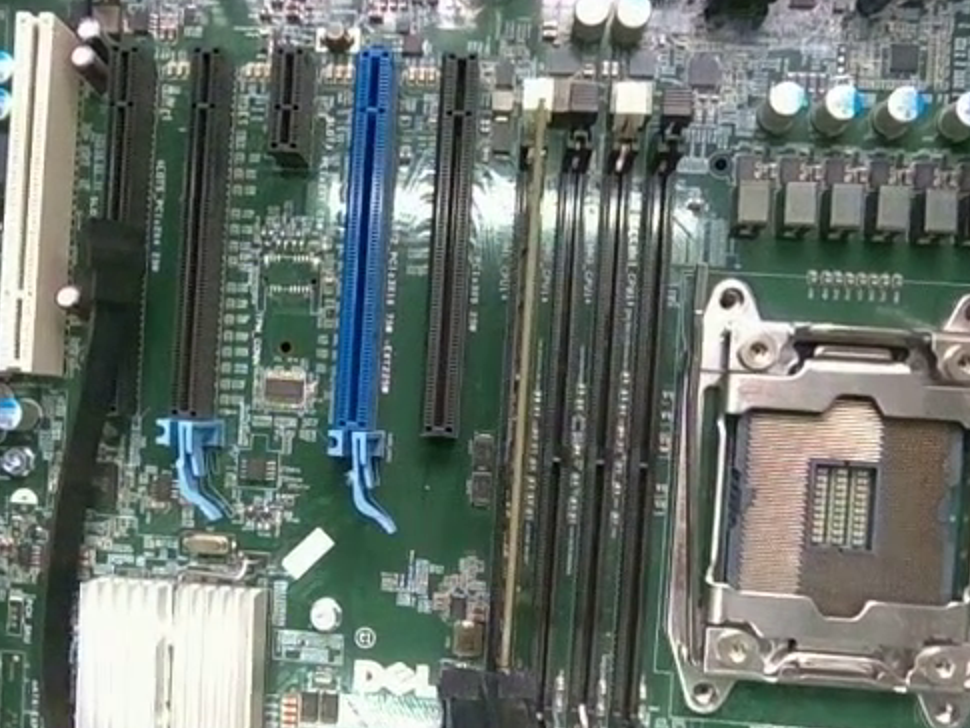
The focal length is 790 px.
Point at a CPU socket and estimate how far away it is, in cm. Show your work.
Location: (847, 493)
Opposite edges: (835, 685), (855, 327)
Span in pixels = sqrt((855 - 835)**2 + (685 - 327)**2) = 359 px
Real span ~ 8.3 cm
Distance = focal length * real span / span in pixels = 790 * 8.3 / 359 = 18.3 cm
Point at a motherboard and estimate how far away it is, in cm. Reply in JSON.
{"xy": [585, 339], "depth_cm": 18.9}
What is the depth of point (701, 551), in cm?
18.8
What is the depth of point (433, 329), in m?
0.19
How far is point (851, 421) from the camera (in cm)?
18.3
